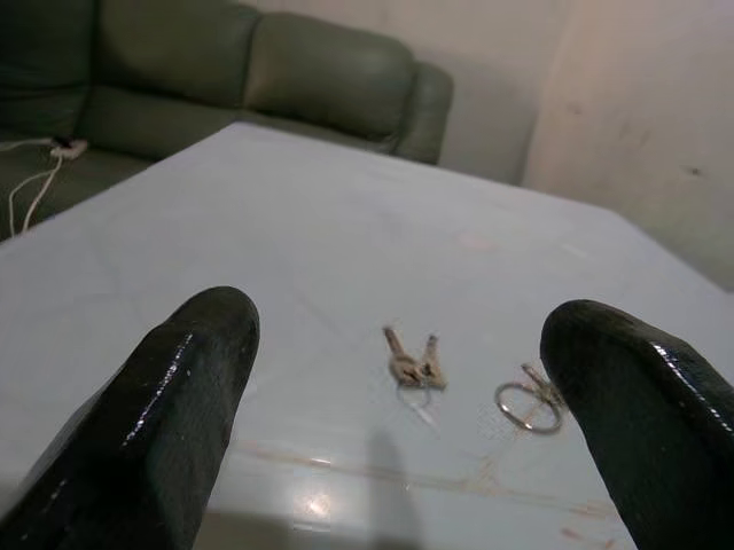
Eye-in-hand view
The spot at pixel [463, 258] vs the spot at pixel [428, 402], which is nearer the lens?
The spot at pixel [428, 402]
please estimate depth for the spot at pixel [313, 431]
~231 millimeters
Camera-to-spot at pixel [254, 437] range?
~219 millimeters
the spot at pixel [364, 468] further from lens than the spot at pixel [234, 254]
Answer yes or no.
No
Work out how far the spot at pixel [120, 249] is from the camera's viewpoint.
~345 millimeters
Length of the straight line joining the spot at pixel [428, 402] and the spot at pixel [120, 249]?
~249 millimeters
